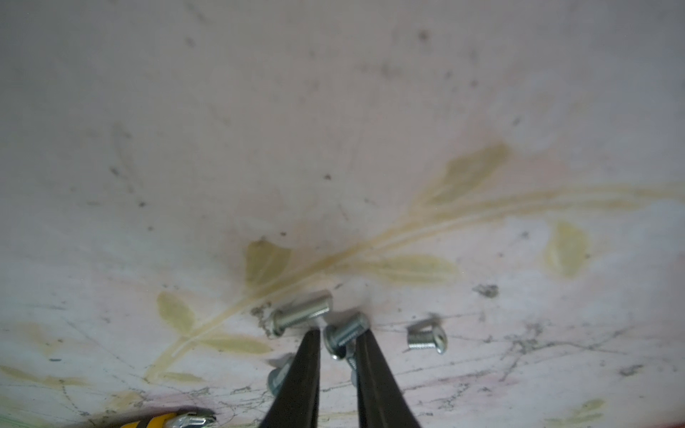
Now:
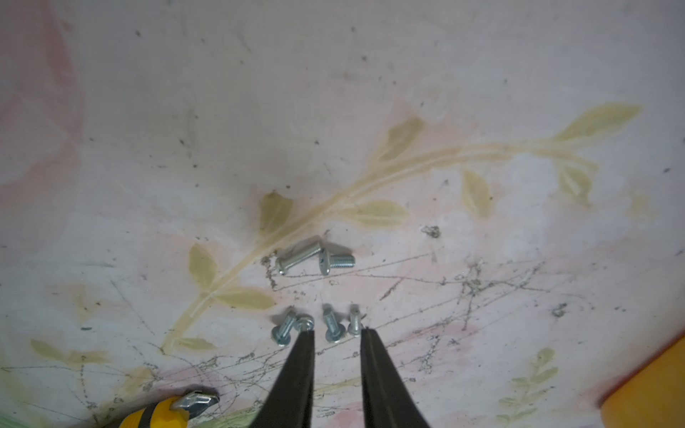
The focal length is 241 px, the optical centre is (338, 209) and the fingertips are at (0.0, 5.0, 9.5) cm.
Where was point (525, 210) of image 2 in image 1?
[632, 272]
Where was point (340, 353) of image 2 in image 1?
[348, 392]
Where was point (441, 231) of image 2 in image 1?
[500, 290]
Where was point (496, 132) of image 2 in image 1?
[629, 170]
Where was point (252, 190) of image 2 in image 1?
[230, 237]
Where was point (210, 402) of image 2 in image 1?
[205, 423]
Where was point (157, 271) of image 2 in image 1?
[121, 316]
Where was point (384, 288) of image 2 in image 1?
[409, 342]
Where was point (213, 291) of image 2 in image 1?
[194, 336]
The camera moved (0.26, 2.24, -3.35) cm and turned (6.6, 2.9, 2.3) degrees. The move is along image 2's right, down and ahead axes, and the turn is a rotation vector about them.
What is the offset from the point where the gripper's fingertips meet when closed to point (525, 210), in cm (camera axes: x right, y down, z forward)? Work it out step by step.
In image 1: (632, 272)
Lens distortion: small
Without the rotation = (632, 272) rotated by (-6.6, -2.9, -2.3) degrees = (615, 286)
Shift in x = 615 - 525 = 90 px
Pixels from centre = 615 - 338 = 277 px
Depth = (focal length · move right - pixels from centre · move ahead) / shift = (241 · 0.26 - 277 · (-3.35)) / 90 = (62.66 - (-927.95)) / 90 = 990.61 / 90 = 11.0 cm
Right of the camera = (x - centre x) · depth / focal length = (525 - 338) · 11.0 / 241 = 8.5 cm
Down from the camera = (y - centre y) · depth / focal length = (210 - 209) · 11.0 / 241 = 0.0 cm
From the fingertips = (right, down, depth) - fingertips = (8.5, 0.0, 11.0) - (0.0, 5.0, 9.5) = (8.5, -5.0, 1.5) cm
Would closing now pinch that exact spot? no
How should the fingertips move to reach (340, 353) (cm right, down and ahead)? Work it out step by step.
In image 1: (348, 392)
Lens distortion: small
Without the rotation = (348, 392) rotated by (-6.6, -2.9, -2.3) degrees = (345, 439)
Shift in y = 439 - 353 = 86 px
Pixels from centre = 439 - 209 = 230 px
Depth = (focal length · move down - pixels from centre · move ahead) / shift = (241 · 2.24 - 230 · (-3.35)) / 86 = (539.84 - (-770.5)) / 86 = 1310.34 / 86 = 15.2 cm
Right of the camera ≈ 0.1 cm
Down from the camera ≈ 8.5 cm
From the fingertips = (right, down, depth) - fingertips = (0.1, 8.5, 15.2) - (0.0, 5.0, 9.5) = (0.1, 3.5, 5.7) cm
Would closing now pinch that exact spot? no
